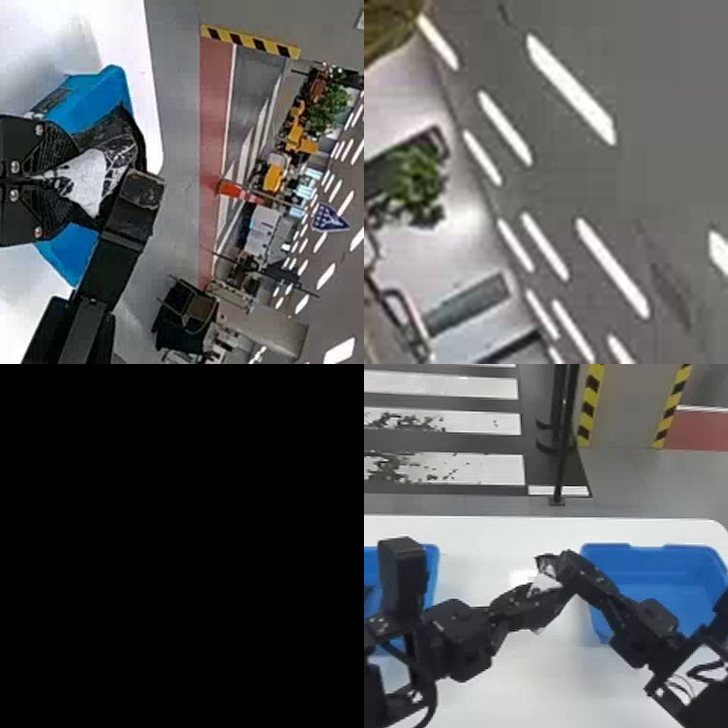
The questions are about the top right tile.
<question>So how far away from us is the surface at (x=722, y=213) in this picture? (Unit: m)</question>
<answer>about 4.787 metres</answer>
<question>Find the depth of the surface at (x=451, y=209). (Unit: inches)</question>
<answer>about 285.1 inches</answer>
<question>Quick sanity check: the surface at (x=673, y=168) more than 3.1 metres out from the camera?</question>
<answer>yes</answer>
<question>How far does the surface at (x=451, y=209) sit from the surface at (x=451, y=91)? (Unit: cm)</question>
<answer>about 105.8 centimetres</answer>
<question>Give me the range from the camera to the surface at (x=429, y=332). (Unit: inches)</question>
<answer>about 287.5 inches</answer>
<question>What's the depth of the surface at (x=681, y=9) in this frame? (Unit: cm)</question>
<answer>about 404.7 centimetres</answer>
